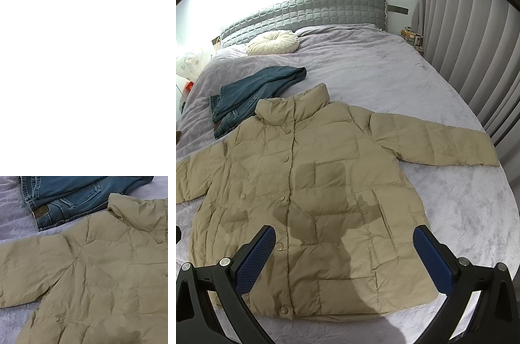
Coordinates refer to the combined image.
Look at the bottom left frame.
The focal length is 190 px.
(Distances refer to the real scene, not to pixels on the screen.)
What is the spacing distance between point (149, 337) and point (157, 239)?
22.2cm

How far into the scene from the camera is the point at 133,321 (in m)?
0.295

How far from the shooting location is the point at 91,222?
45.8cm

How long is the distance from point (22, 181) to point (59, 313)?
0.516 meters

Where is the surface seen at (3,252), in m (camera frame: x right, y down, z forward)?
(-0.181, -0.022, 0.409)

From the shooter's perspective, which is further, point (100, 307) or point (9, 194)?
point (9, 194)

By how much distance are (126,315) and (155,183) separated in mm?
536

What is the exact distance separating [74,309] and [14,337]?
0.125 m

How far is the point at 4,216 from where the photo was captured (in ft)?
1.759

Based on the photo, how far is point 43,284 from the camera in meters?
0.366

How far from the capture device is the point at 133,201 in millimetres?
464

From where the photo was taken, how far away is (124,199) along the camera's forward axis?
1.538 ft

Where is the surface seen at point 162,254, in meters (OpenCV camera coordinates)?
(0.158, -0.015, 0.367)

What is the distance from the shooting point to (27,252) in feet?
1.348

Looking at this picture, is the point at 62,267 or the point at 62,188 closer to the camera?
the point at 62,267

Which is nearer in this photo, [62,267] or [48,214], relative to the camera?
[62,267]

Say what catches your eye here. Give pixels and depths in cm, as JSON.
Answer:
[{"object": "buttoned beige quilted puffer jacket", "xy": [129, 308], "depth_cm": 31.8}]

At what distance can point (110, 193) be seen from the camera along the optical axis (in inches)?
19.77
